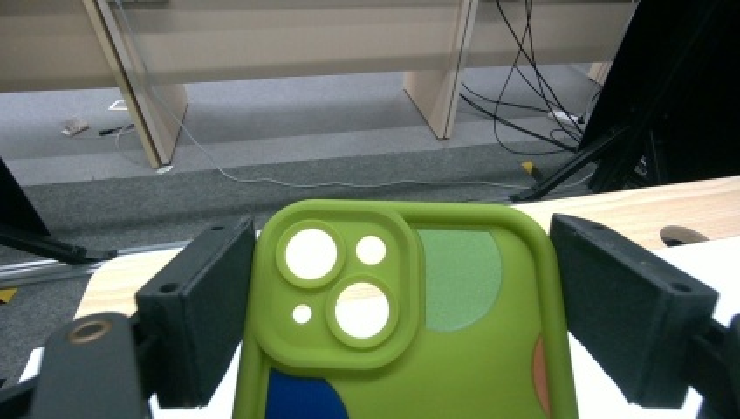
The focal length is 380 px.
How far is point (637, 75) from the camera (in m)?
1.116
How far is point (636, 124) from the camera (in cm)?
119.0
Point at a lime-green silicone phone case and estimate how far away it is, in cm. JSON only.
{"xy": [407, 327], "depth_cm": 8.6}
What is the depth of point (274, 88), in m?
2.038
